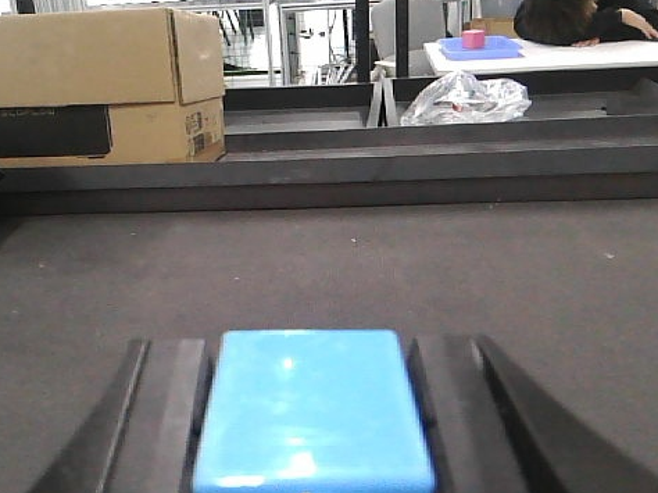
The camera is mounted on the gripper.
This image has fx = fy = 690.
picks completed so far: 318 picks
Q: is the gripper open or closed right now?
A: partly open, around a block
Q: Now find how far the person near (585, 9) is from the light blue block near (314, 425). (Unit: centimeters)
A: 234.3 cm
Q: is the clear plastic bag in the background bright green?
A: no, it's clear
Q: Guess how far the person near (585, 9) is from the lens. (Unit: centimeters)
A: 215.1 cm
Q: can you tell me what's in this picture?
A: a shiny light blue block sits between two dark gripper fingers over a dark brown surface, with a cardboard box, a clear plastic bag and a person leaning on a white table in the background.
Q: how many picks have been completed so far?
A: 318 picks
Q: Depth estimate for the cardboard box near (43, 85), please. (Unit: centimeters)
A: 95.1 cm
